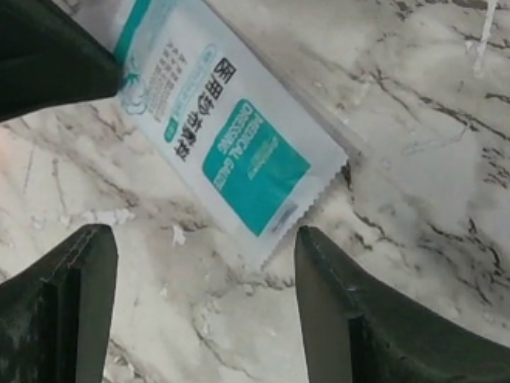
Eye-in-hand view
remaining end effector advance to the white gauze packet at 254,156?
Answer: 5.0 cm from the fingertips.
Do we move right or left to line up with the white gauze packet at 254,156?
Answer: The answer is right.
